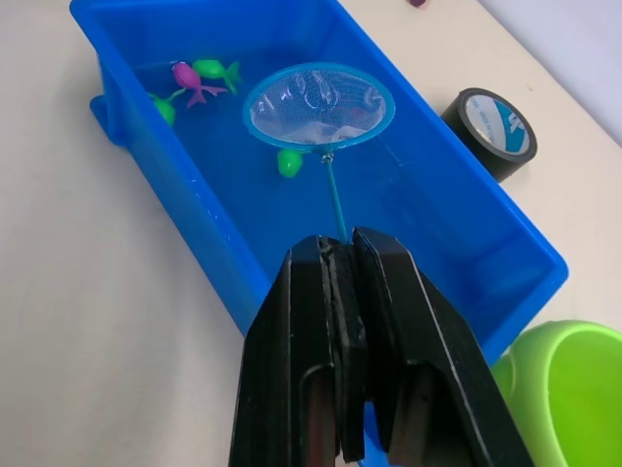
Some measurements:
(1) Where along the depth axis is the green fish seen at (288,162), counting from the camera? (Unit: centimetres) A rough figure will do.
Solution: The camera is 25 cm from the green fish seen at (288,162).
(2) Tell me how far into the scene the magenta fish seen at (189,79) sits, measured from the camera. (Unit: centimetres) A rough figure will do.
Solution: Depth: 26 cm.
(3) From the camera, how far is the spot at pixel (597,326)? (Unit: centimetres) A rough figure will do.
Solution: About 22 cm.
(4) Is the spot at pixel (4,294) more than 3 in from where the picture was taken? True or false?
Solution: true
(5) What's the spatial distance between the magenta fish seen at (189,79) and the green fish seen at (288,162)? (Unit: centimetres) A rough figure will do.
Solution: About 9 cm, straight-line.
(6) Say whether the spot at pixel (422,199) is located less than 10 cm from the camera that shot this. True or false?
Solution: false
